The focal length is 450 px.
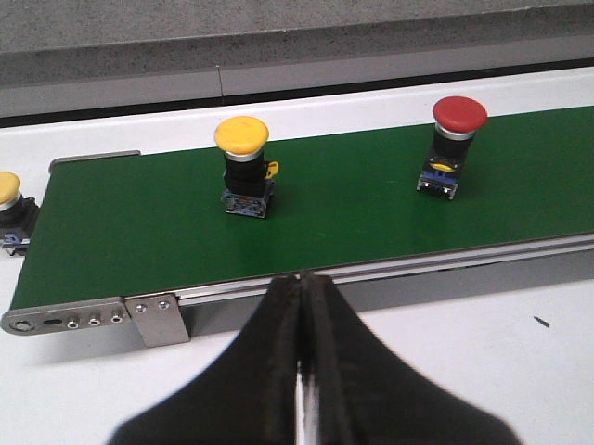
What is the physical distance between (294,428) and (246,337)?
0.057 feet

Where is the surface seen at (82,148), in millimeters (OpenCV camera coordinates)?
(-246, -61, 523)

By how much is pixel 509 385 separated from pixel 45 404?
13.25 inches

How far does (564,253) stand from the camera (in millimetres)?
356

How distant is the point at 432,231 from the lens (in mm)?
346

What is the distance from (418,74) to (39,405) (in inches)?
21.06

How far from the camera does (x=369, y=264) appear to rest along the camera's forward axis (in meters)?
0.330

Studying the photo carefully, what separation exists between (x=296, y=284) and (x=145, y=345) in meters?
0.284

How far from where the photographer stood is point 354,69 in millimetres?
579

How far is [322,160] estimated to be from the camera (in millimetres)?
404

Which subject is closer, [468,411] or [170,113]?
[468,411]

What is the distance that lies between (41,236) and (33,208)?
0.262ft

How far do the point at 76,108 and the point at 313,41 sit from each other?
0.299m

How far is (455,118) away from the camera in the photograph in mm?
326

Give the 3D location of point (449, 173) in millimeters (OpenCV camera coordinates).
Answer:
(117, -22, 351)

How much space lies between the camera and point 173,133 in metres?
0.543

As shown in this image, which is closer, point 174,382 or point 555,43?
point 174,382

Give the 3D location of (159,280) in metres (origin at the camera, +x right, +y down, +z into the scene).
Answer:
(-0.097, 0.055, 0.319)

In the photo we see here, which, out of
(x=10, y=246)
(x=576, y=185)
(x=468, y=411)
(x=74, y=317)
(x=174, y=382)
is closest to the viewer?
(x=468, y=411)

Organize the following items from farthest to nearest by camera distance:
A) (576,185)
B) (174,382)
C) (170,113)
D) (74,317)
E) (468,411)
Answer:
(170,113)
(576,185)
(174,382)
(74,317)
(468,411)

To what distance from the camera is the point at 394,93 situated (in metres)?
0.603

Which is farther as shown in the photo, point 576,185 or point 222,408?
point 576,185

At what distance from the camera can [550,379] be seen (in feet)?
1.112
